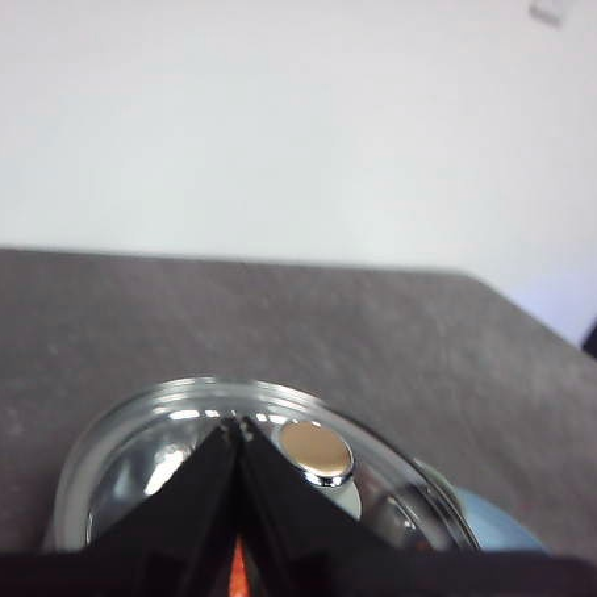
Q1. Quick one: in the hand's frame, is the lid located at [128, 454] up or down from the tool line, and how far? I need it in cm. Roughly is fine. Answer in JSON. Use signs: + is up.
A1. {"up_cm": -13}

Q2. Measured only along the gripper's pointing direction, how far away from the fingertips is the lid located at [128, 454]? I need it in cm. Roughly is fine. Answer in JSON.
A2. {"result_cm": 19}

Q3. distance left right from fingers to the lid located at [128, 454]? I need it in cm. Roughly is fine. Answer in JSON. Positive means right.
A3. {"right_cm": -6}

